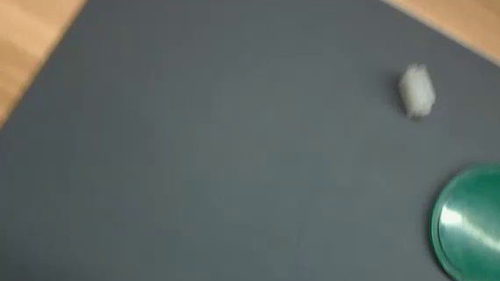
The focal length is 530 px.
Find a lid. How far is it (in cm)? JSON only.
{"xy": [496, 227], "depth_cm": 35.8}
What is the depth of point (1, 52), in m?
0.352
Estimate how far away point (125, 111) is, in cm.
35.3
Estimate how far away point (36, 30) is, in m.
0.355
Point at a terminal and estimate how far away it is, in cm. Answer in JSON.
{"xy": [416, 90], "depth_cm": 34.7}
